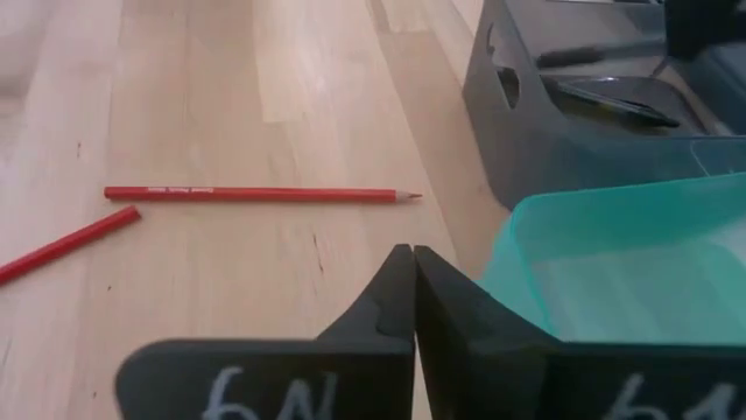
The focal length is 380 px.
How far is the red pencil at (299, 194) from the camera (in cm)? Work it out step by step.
Physical span ≈ 17.6 cm
Edges: (104, 193), (420, 196)
Span in the image = √((420 − 104)² + (196 − 193)²) = 316 px
Distance = focal length × physical span ÷ span in the image = 380 × 17.6 ÷ 316 = 21.2 cm
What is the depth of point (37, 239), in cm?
19.1
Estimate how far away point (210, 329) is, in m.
0.179
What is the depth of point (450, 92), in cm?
27.8
